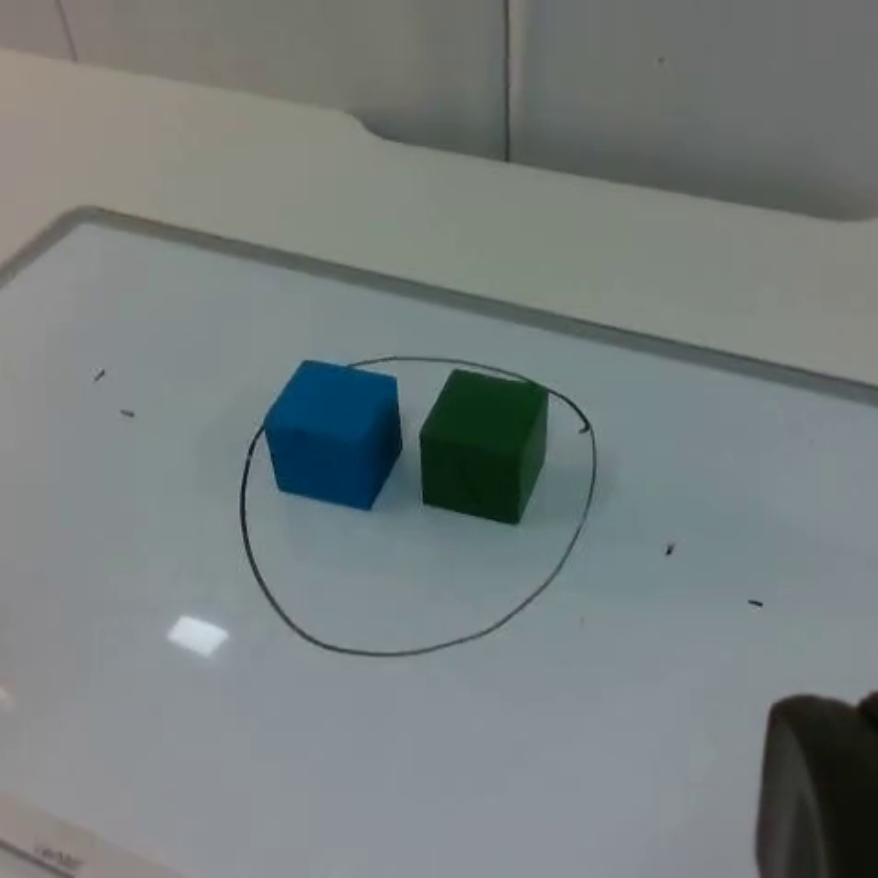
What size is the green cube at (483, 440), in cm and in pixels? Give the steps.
True size ≈ 6.6 cm
Opposite edges: (467, 513), (498, 378)
Size in the image = √((498 − 467)² + (513 − 378)²) = 139 px
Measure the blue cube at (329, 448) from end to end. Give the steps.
True size ≈ 6.5 cm
Opposite edges: (319, 498), (347, 367)
Size in the image = √((347 − 319)² + (498 − 367)²) = 134 px
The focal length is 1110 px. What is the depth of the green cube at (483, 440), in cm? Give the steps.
Distance from the camera = focal length × true size ÷ size in the image = 1110 × 6.6 ÷ 139 = 52.7 cm
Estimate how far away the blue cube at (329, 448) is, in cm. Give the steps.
Distance from the camera = focal length × true size ÷ size in the image = 1110 × 6.5 ÷ 134 = 53.8 cm
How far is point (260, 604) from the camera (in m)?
0.50
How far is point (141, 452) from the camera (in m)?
0.58
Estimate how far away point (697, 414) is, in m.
0.59
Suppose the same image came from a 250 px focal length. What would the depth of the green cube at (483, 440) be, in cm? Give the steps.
Distance from the camera = focal length × true size ÷ size in the image = 250 × 6.6 ÷ 139 = 11.9 cm
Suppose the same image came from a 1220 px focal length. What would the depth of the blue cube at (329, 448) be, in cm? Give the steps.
Distance from the camera = focal length × true size ÷ size in the image = 1220 × 6.5 ÷ 134 = 59.2 cm
